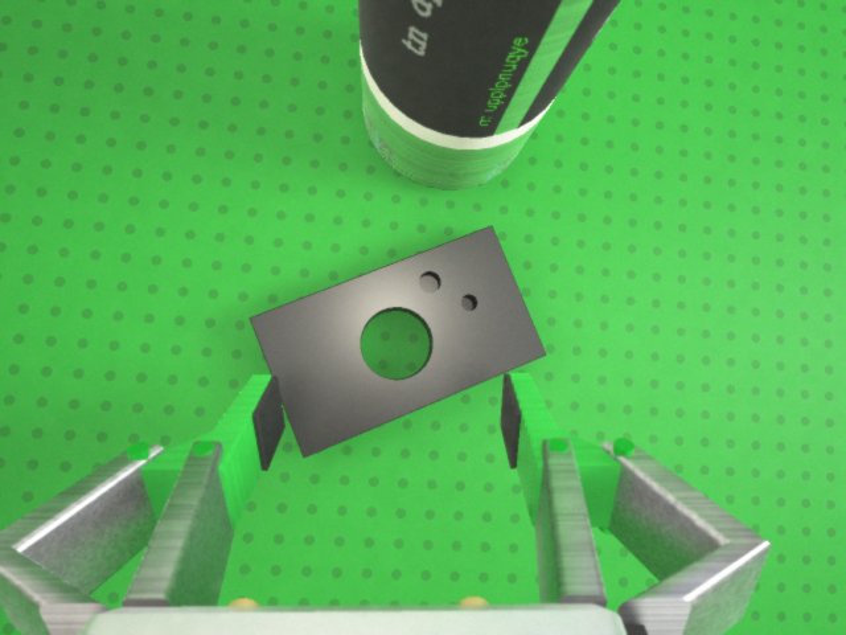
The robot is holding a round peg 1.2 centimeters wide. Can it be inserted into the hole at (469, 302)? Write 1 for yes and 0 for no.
0
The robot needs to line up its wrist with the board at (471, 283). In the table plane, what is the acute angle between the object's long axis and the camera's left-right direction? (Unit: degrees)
22
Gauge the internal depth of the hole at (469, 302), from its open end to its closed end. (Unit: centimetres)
0.9
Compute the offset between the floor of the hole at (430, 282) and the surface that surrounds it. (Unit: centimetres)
0.9
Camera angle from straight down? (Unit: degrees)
8
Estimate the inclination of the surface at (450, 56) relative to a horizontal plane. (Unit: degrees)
90
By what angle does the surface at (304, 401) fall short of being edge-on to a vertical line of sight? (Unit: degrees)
90
